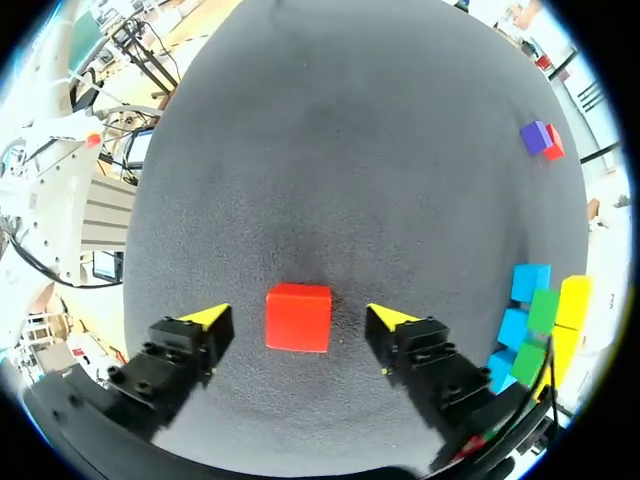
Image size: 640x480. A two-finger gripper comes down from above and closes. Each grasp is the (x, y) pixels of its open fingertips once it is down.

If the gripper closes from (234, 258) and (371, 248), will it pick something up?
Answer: No

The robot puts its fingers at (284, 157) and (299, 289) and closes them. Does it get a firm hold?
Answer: No

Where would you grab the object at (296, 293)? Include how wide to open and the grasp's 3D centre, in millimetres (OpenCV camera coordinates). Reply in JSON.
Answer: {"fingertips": [[257, 306], [349, 311]], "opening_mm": 52, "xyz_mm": [-2, 43, 112]}

